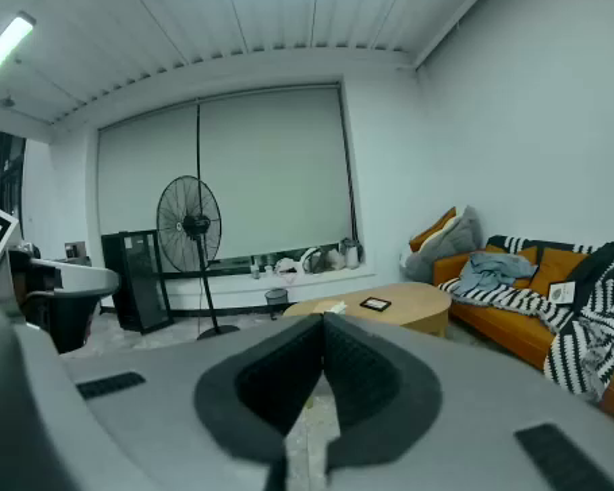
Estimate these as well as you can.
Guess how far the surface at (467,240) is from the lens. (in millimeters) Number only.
1398

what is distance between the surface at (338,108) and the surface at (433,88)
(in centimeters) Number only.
115.1

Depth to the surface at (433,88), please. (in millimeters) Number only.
1603

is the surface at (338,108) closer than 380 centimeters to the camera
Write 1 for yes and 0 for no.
1

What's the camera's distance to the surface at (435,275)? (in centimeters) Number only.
146.9

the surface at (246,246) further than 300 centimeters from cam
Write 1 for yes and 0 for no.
0

